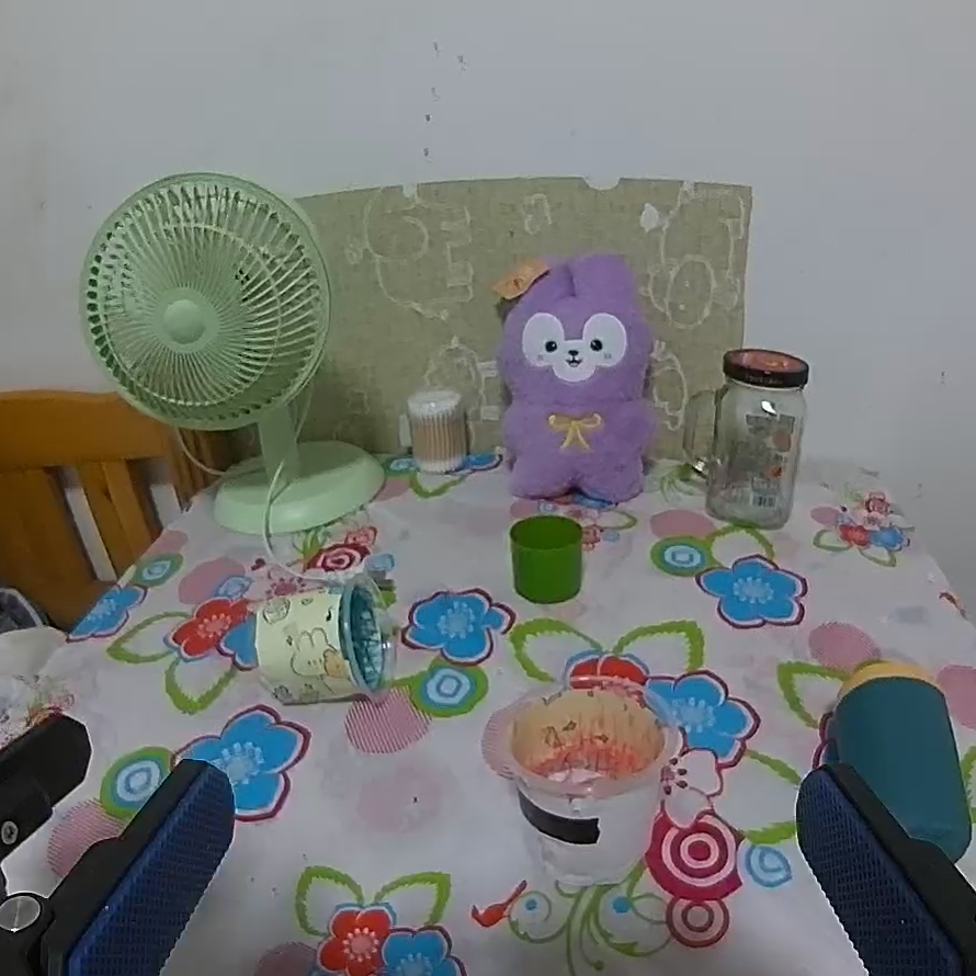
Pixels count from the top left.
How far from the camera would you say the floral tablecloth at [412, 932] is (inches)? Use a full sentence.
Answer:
From the viewpoint of this photo, the floral tablecloth at [412, 932] is 10.8 in away.
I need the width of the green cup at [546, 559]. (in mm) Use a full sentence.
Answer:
The breadth of the green cup at [546, 559] is about 50 mm.
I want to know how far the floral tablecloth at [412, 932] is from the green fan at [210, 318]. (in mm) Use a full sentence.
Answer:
The actual distance between the floral tablecloth at [412, 932] and the green fan at [210, 318] is close to 426 mm.
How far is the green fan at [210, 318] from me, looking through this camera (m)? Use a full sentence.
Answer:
The distance between the lens and the green fan at [210, 318] is 0.436 m.
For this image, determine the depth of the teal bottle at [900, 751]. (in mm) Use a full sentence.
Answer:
Looking through the camera, the teal bottle at [900, 751] is about 278 mm away.
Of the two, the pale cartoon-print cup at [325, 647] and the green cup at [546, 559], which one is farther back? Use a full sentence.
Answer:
Of the pale cartoon-print cup at [325, 647] and the green cup at [546, 559], the more remote from the camera is the green cup.
